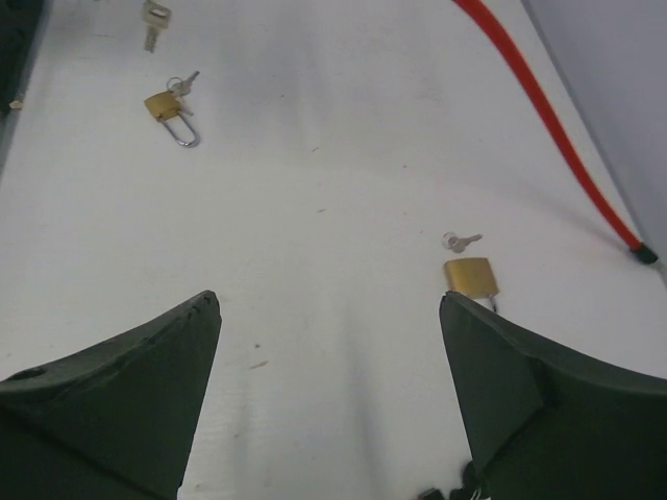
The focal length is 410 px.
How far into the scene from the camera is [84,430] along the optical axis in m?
0.068

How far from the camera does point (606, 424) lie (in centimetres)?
6.1

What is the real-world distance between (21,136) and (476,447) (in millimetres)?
485

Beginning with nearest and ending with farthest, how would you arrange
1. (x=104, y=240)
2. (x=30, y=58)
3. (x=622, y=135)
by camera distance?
(x=104, y=240)
(x=30, y=58)
(x=622, y=135)

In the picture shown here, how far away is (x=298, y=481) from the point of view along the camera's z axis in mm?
310

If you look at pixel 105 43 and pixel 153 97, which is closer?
pixel 153 97

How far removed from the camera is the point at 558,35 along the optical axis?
65.3 cm

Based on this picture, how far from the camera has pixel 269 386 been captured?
338mm

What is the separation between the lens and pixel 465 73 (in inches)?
22.70

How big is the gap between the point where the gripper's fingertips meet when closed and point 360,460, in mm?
232

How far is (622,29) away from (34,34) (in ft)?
2.439

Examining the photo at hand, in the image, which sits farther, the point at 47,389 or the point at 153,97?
the point at 153,97

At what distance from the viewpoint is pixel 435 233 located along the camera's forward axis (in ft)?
1.441

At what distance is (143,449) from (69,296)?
12.22 inches

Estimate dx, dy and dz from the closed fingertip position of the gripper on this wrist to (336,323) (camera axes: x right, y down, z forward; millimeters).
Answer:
(2, 47, 224)

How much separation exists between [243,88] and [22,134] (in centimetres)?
23.3

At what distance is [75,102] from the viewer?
0.430 m

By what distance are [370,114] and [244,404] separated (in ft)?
1.194

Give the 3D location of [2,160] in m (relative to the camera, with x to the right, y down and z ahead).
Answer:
(-0.319, -0.088, 0.385)

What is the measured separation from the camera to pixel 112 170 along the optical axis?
0.402 metres

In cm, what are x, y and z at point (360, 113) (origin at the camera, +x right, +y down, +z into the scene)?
(3.1, -17.3, 50.0)

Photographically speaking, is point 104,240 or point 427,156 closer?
point 104,240

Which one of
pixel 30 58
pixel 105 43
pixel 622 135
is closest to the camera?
pixel 30 58

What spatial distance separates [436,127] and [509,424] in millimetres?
473

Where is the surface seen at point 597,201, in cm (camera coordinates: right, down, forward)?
(30.1, -5.9, 46.0)

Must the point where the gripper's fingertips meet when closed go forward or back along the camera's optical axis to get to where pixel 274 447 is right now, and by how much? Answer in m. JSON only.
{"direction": "forward", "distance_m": 0.169}

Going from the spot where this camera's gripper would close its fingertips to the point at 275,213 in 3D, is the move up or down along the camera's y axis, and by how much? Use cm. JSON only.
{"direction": "up", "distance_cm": 5.8}
